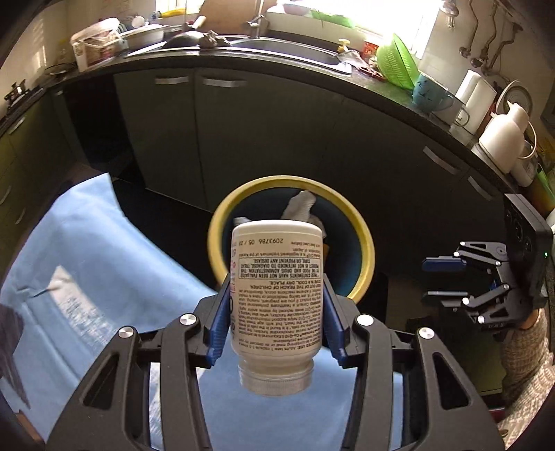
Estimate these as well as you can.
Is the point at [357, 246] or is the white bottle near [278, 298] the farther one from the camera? the point at [357, 246]
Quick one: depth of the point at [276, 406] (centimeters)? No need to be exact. 13 centimeters
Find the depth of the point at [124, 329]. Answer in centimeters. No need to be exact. 6 centimeters
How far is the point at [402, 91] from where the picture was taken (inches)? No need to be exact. 18 inches
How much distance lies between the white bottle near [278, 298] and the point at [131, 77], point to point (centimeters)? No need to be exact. 82 centimeters
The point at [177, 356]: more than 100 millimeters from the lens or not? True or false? false
